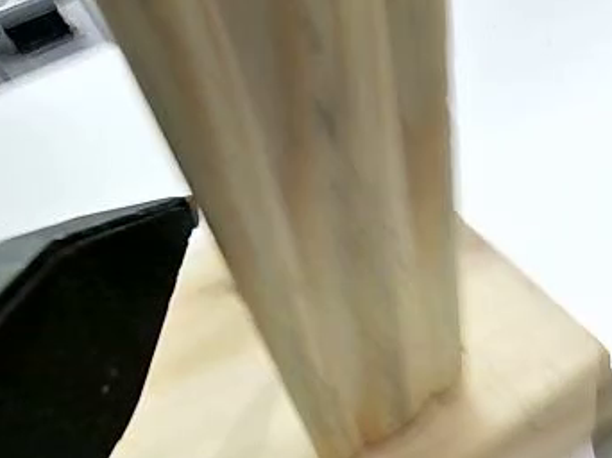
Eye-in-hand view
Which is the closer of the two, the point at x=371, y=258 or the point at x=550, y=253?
point at x=371, y=258
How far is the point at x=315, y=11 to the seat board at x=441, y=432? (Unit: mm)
100
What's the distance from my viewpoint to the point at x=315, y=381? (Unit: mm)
113
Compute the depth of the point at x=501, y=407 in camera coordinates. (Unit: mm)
127
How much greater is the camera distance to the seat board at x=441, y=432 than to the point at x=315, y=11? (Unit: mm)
56
